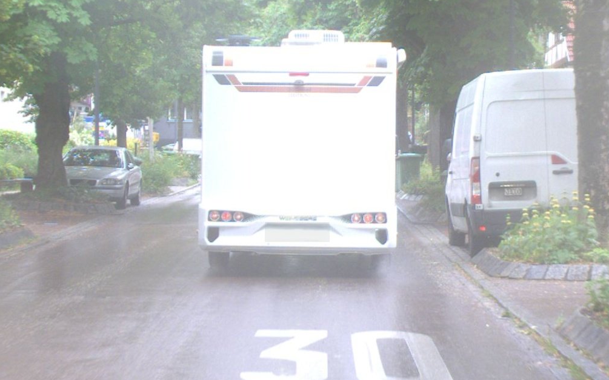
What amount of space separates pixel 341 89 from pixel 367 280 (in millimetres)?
2120

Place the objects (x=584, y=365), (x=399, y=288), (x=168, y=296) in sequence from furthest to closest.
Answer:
(x=399, y=288) → (x=168, y=296) → (x=584, y=365)

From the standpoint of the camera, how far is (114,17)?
46.8 metres

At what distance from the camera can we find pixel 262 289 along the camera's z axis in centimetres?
2292

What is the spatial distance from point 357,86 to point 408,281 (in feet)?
7.27

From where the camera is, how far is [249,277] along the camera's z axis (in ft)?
75.7

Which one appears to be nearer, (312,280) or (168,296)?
(168,296)

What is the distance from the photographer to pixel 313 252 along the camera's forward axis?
2303 cm

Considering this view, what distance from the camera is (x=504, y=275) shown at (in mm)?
23564

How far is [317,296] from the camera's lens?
75.5 ft

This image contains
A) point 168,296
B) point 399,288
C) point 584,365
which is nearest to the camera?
point 584,365

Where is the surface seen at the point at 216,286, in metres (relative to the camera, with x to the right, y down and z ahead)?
(-0.94, 1.02, 22.10)

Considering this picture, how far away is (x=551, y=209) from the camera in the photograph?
1061 inches

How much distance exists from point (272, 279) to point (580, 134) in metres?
5.87

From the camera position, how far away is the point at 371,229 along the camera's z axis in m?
22.9

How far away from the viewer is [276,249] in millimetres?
22987

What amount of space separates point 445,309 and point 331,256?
412 centimetres

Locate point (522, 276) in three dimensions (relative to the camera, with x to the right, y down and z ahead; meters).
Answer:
(2.42, 0.96, 23.08)

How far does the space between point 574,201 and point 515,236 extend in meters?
4.41

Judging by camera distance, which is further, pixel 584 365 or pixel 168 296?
pixel 168 296

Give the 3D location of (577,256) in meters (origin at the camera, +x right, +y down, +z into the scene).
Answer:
(3.02, 0.73, 22.97)

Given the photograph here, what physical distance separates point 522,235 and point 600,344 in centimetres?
1031
